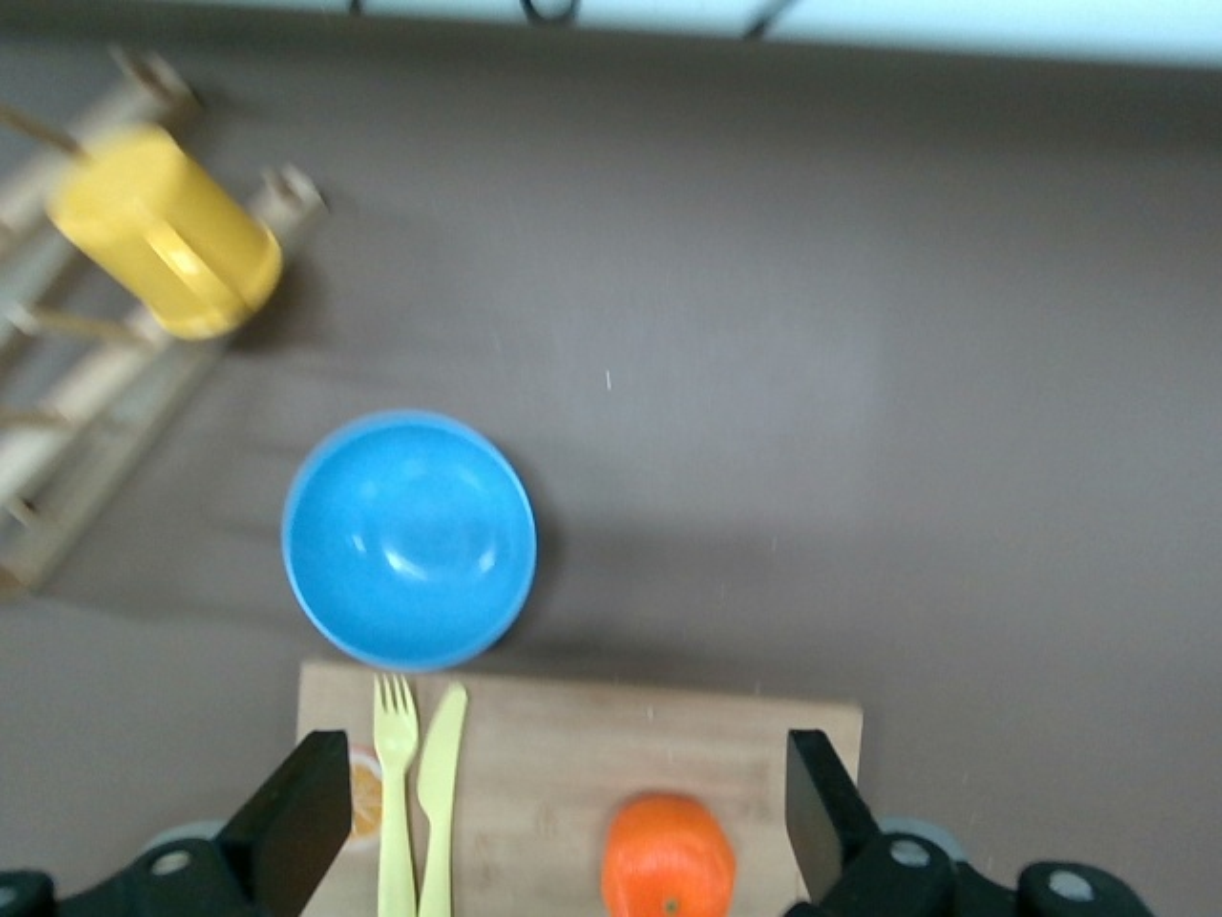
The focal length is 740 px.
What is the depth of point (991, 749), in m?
0.44
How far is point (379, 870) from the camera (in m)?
0.43
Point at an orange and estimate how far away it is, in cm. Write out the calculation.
Location: (669, 858)
Edge pixels: (604, 854), (734, 854)
Apparent span = 734 − 604 = 130 px
True span ≈ 7.0 cm
Distance from the camera = focal length × true span / apparent span = 740 × 7.0 / 130 = 39.8 cm
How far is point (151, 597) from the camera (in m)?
0.45
